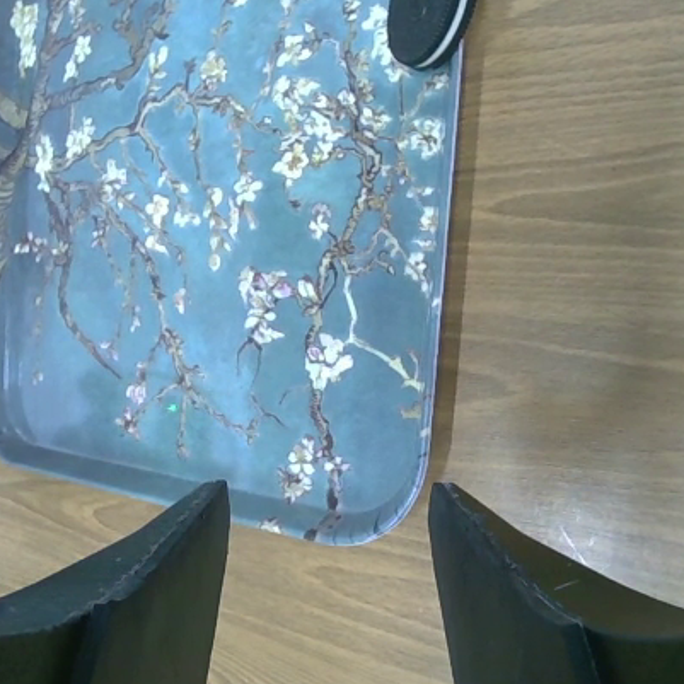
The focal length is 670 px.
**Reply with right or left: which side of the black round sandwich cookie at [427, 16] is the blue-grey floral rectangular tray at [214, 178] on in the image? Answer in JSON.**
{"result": "left"}

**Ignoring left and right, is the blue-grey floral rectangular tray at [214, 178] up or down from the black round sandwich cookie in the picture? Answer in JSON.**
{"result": "down"}

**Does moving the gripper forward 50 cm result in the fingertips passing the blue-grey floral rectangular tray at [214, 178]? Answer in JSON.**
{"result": true}

